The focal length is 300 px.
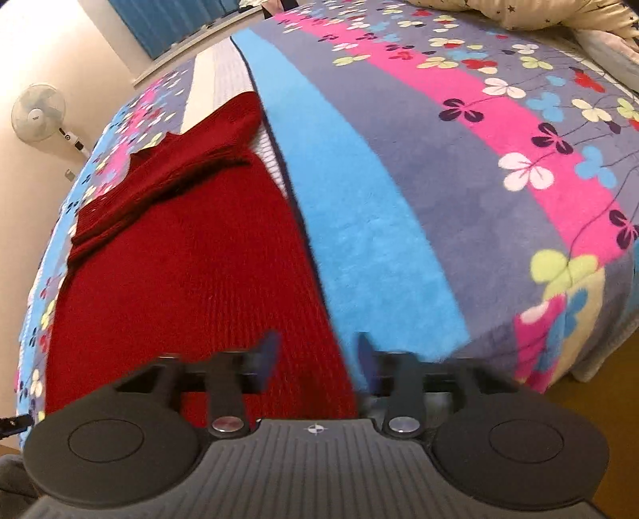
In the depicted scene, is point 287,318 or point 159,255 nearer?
point 287,318

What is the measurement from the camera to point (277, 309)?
236 mm

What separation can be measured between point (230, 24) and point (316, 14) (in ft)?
3.361

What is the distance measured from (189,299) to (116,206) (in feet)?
1.000

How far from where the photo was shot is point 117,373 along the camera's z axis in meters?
0.255

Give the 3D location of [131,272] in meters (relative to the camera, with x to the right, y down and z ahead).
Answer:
(-0.258, 0.007, 0.363)

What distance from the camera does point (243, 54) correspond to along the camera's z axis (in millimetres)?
822

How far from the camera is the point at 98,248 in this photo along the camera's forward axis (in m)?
0.443

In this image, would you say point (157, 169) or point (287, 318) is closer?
point (287, 318)

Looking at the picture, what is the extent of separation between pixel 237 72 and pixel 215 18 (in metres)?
1.996

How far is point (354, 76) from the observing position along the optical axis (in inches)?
18.14

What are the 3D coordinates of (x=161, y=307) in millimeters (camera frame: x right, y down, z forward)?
(-177, 46, 307)

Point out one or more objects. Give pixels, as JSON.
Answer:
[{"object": "standing fan", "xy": [38, 111]}]

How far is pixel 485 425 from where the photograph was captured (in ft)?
0.171

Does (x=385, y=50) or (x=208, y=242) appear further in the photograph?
(x=385, y=50)

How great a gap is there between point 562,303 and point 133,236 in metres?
0.551

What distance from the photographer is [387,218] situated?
276 millimetres

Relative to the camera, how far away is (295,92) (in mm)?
486
